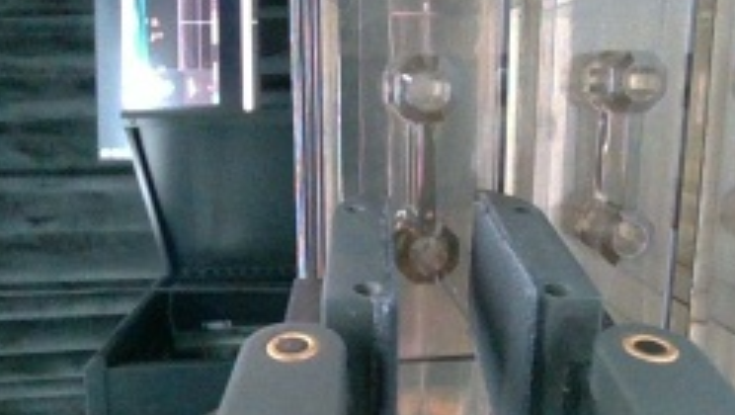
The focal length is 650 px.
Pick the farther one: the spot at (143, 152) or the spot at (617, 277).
the spot at (143, 152)
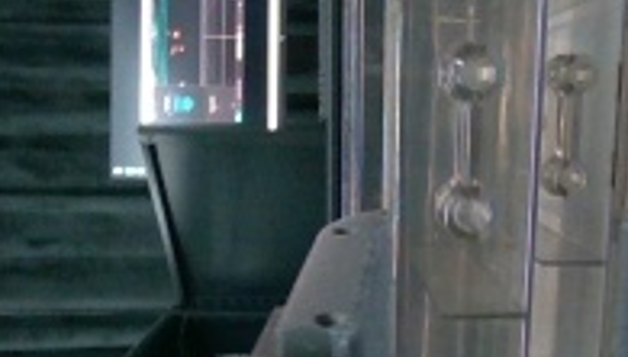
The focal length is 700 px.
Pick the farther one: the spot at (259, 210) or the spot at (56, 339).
the spot at (56, 339)
